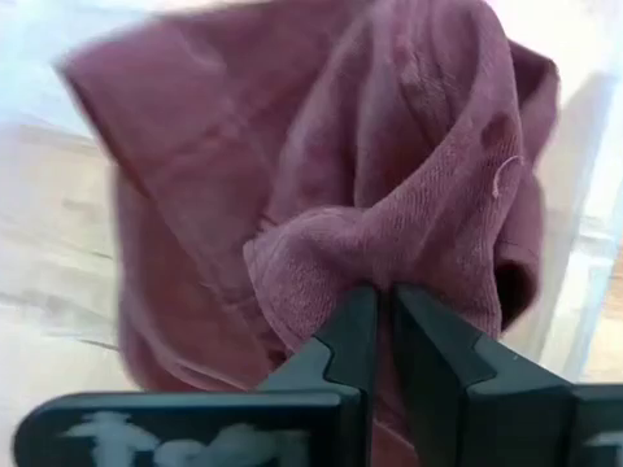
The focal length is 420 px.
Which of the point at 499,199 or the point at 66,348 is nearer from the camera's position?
the point at 499,199

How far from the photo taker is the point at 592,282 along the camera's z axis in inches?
9.13

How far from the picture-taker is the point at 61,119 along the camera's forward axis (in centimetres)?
31.7

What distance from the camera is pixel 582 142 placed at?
0.24 meters

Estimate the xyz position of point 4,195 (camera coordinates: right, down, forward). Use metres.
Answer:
(-0.217, -0.027, 0.318)

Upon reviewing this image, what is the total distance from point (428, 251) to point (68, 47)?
33.3 cm

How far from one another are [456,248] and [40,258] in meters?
0.30

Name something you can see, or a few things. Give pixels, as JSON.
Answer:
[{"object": "maroon hat", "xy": [365, 170]}]

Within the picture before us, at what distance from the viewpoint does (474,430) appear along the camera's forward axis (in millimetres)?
56

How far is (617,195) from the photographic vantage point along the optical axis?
0.23 m

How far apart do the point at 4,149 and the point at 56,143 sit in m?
0.04

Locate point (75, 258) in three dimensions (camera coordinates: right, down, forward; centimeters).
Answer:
(-15.9, 1.7, 30.1)

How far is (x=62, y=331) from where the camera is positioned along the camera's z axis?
29.5cm

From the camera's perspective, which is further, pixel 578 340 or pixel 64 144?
pixel 64 144

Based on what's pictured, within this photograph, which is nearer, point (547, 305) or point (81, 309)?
point (547, 305)

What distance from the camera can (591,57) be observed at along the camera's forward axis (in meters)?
0.25

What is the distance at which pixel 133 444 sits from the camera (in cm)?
3.5

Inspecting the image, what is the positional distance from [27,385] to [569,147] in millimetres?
381
